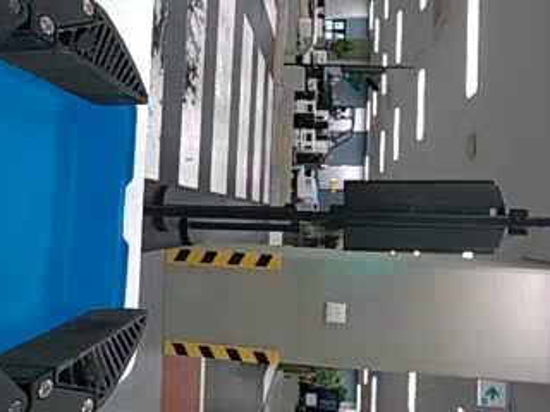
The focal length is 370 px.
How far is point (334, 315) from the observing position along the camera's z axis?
240.5cm

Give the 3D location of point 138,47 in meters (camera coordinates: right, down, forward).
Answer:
(-0.243, -0.284, 0.664)

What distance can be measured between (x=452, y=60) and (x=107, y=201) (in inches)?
228.79

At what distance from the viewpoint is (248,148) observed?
4.972 metres

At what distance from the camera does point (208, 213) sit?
1769 mm

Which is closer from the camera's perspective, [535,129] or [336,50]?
[535,129]

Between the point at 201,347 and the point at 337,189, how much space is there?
27.790ft

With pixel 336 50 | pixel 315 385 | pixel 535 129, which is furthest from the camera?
pixel 336 50

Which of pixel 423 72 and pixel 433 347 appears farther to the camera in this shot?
pixel 423 72

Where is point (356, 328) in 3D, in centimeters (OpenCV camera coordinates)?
(52.3, 78.8, 238.3)

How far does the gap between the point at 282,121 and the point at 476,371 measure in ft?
20.573

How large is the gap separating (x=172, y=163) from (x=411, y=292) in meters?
1.830

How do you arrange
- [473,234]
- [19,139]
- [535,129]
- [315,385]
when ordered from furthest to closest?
[315,385] > [535,129] > [473,234] > [19,139]

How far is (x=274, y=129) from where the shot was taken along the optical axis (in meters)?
7.041

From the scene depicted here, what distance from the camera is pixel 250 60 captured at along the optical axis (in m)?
4.795

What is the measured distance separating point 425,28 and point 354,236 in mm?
6339

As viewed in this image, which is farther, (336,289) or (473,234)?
(336,289)

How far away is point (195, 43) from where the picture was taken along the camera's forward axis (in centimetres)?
294.2

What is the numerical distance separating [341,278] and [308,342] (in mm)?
466

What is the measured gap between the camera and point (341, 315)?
2.398 meters

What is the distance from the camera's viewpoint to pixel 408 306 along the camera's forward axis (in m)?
2.342

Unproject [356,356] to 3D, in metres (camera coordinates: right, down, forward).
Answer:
(0.522, 0.963, 2.376)

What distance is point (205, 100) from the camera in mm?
3226
